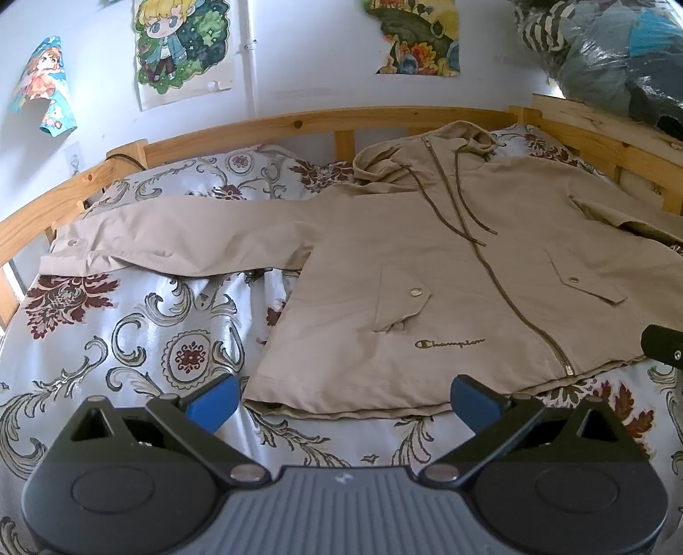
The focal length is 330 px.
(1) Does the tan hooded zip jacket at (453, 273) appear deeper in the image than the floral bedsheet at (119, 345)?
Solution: Yes.
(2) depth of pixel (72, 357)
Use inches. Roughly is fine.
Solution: 10 in.
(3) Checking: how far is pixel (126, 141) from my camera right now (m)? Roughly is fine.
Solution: 0.70 m.
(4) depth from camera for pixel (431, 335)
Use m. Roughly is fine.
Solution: 0.35 m.
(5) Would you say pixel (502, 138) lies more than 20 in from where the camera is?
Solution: Yes.
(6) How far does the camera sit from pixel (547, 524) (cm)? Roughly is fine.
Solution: 4 cm.
